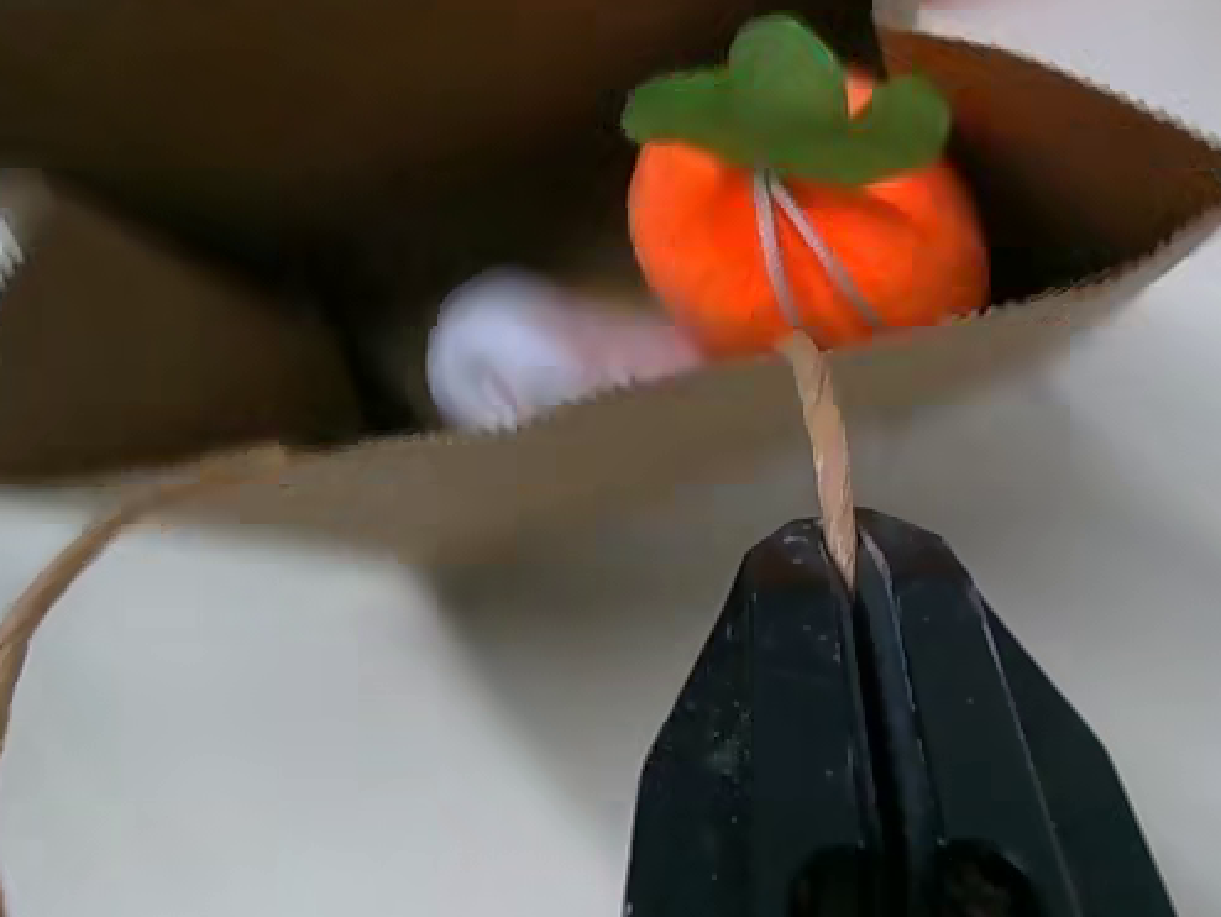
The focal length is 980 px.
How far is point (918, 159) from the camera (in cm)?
18.9
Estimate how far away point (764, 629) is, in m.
0.072
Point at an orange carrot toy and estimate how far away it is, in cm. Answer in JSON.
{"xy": [794, 203], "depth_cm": 19.2}
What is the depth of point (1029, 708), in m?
0.066
